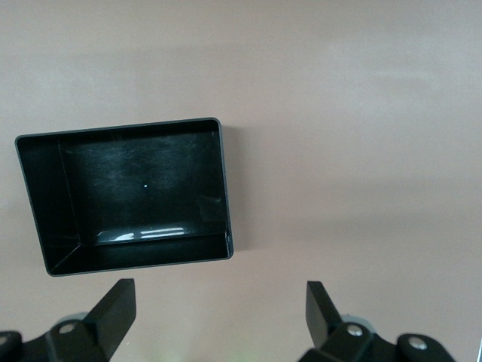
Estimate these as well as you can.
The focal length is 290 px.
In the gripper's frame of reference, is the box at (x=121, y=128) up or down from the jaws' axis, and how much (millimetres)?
Up 110 millimetres
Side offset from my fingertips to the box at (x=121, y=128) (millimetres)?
Left 180 millimetres
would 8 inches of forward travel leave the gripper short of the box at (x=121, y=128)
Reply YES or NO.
YES
